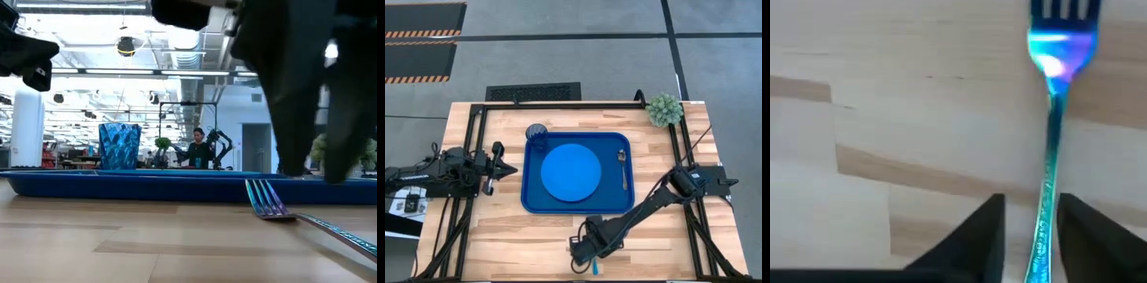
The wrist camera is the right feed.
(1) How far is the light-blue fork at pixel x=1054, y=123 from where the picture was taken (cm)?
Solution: 9.5 centimetres
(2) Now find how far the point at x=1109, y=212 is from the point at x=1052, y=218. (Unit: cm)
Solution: 1.9 centimetres
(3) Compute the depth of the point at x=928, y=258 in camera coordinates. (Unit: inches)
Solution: 2.6 inches
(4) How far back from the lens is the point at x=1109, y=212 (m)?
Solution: 0.099 metres
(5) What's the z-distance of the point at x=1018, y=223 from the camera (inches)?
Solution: 4.8 inches
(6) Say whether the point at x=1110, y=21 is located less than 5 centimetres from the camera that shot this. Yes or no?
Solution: No
